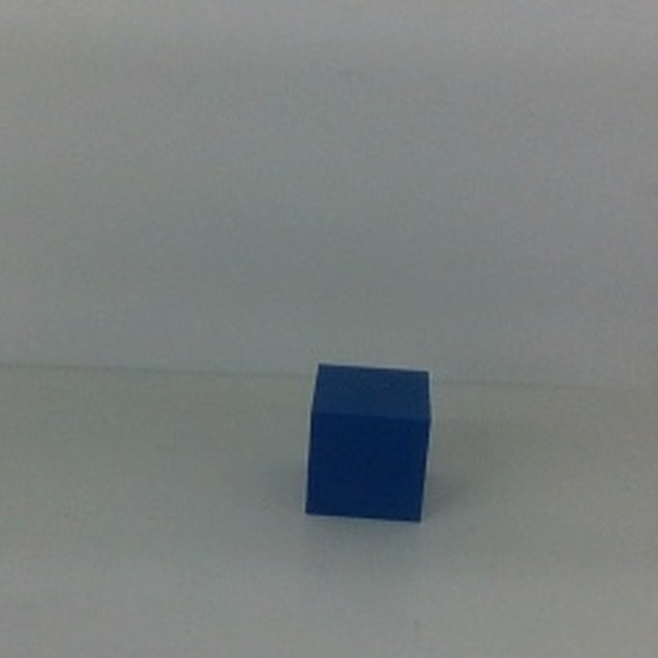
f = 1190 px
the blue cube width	48 millimeters.
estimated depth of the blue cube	493 millimeters.
